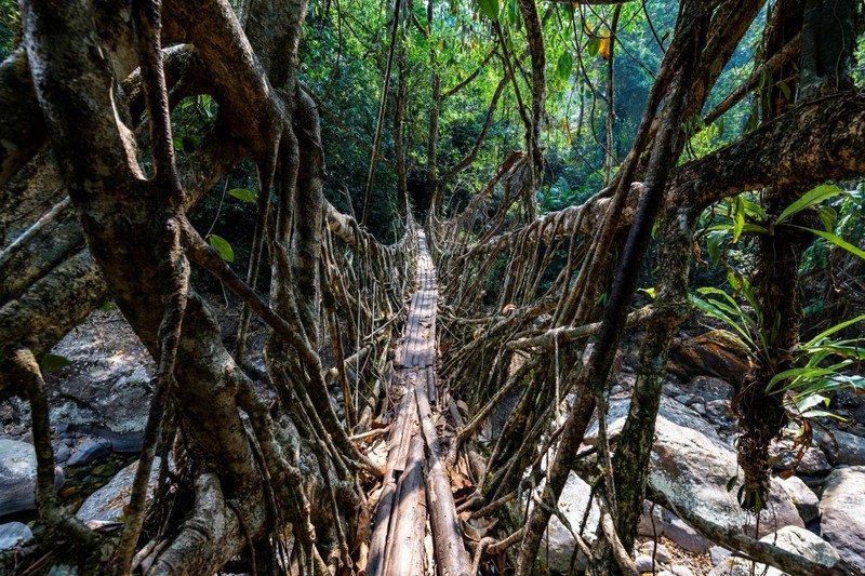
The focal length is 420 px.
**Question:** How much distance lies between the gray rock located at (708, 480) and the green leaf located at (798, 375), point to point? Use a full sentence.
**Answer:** From the gray rock located at (708, 480) to the green leaf located at (798, 375) it is 2.35 meters.

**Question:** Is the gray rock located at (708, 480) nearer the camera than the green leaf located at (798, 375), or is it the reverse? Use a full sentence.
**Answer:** The nearer to the camera, of the gray rock located at (708, 480) and the green leaf located at (798, 375), is the green leaf.

